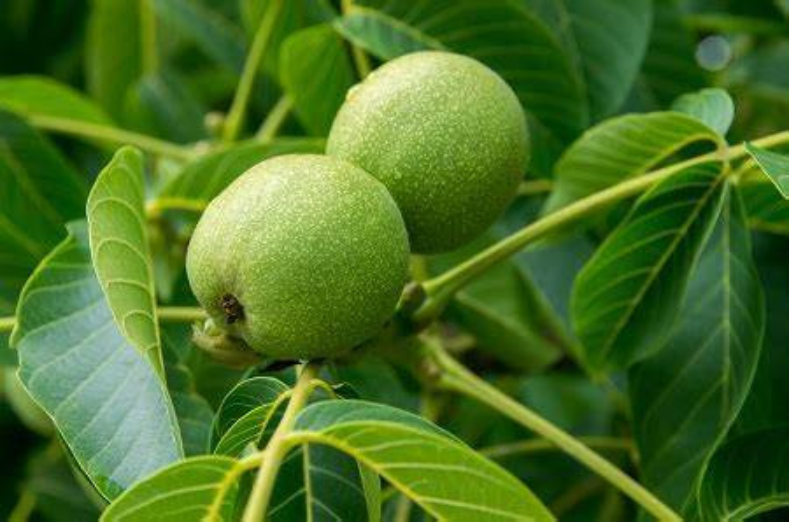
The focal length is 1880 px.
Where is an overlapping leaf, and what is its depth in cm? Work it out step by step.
Pixel: (700, 363)
Edge pixels: (661, 496), (735, 191)
Size in pixels = sqrt((735 - 661)^2 + (496 - 191)^2) = 314 px
True size: about 7.6 cm
Depth = focal length * true size / size in pixels = 1880 * 7.6 / 314 = 45.5 cm
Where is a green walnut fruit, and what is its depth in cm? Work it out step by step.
Pixel: (300, 256)
Edge pixels: (188, 275), (407, 239)
Size in pixels = sqrt((407 - 188)^2 + (275 - 239)^2) = 222 px
True size: about 4.6 cm
Depth = focal length * true size / size in pixels = 1880 * 4.6 / 222 = 39.0 cm
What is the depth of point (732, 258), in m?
0.455
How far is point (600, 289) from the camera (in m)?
0.449
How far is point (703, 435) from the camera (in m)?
0.452
